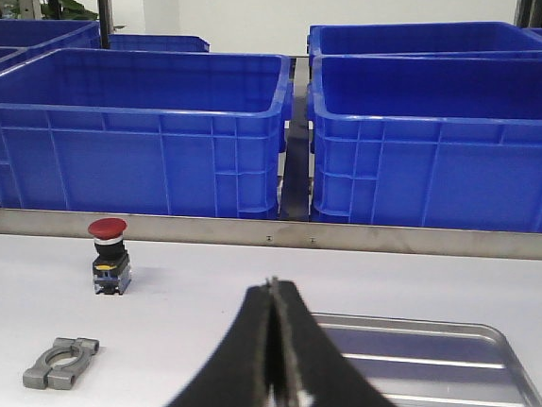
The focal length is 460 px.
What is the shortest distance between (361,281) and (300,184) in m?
0.197

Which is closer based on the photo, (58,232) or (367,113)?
(58,232)

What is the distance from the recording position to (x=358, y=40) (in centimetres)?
105.8

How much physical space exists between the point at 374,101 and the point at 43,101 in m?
0.567

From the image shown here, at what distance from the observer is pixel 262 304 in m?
0.100

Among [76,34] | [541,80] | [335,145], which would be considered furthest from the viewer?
[76,34]

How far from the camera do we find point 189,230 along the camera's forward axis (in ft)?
2.010

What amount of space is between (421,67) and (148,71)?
1.555 ft

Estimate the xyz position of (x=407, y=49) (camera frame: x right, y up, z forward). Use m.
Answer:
(0.308, 0.348, 1.055)

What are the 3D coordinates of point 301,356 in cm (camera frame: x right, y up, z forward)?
(0.5, -2.6, 8.1)

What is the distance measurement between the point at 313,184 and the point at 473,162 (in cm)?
19.3

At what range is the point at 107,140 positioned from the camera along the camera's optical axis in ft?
1.872

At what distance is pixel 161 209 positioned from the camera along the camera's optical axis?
0.617 m

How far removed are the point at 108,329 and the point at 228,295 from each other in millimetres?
125

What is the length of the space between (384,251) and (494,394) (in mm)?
243

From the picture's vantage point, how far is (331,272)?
0.547 metres

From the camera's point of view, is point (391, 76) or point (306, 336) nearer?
point (306, 336)

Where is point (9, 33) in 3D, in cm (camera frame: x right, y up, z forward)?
(-64.1, 41.8, 113.2)

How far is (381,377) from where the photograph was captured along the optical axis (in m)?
0.390

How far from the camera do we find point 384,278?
1.766 ft

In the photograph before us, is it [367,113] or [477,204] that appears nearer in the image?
[477,204]

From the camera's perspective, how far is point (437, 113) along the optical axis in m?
0.818

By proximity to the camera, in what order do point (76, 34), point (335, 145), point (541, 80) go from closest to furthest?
1. point (335, 145)
2. point (541, 80)
3. point (76, 34)
